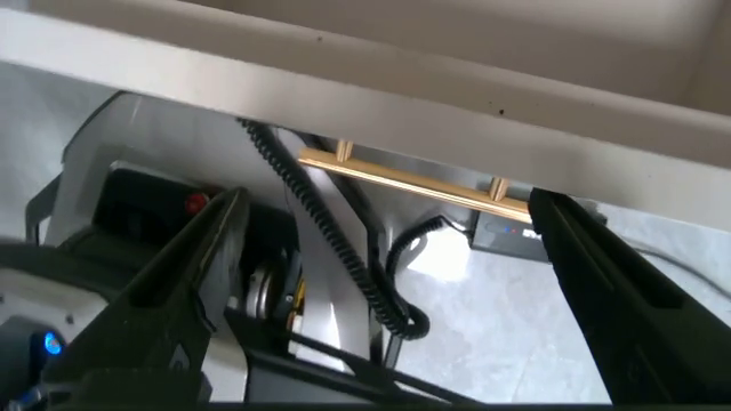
Under 2000 mm from the camera, pixel 399,254? Answer in JSON.
Answer: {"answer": true}
Under 940 mm from the camera, pixel 411,224? Answer in JSON.
Answer: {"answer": true}
Under 300 mm from the camera, pixel 138,137? Answer in JSON.
Answer: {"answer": false}
